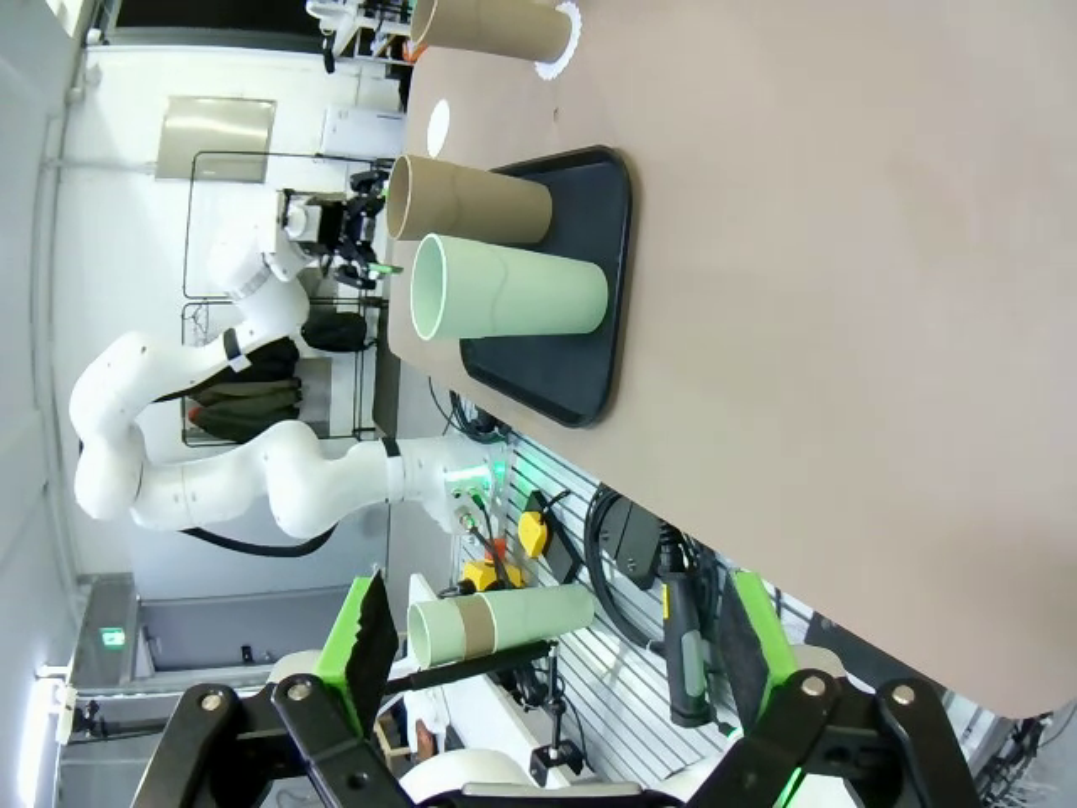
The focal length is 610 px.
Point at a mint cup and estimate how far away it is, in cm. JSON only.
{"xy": [477, 290], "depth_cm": 45.8}
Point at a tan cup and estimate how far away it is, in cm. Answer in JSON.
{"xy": [443, 197], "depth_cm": 54.5}
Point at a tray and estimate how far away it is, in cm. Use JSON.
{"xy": [559, 377], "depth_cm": 61.0}
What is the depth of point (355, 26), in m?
2.581
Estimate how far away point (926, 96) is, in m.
0.258
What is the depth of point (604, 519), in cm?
78.1
